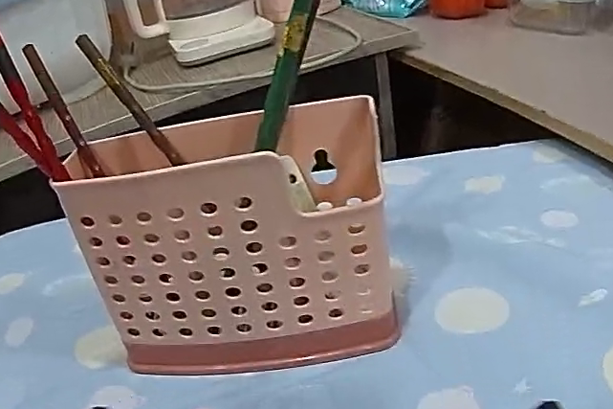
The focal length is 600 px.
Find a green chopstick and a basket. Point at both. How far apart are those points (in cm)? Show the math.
Green chopstick: at (307, 3), depth ≈ 24.5 cm
Basket: at (211, 271), depth ≈ 33.9 cm
Difference across the image ≈ 13.3 cm
Depth difference = 33.9 − 24.5 = 9.4 cm
Total distance = √(difference across the image² + depth difference²) = √(13.3² + 9.4²) = 16.3 cm
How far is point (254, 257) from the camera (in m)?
0.33
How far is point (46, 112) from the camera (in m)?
0.72
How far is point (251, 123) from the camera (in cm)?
35.1
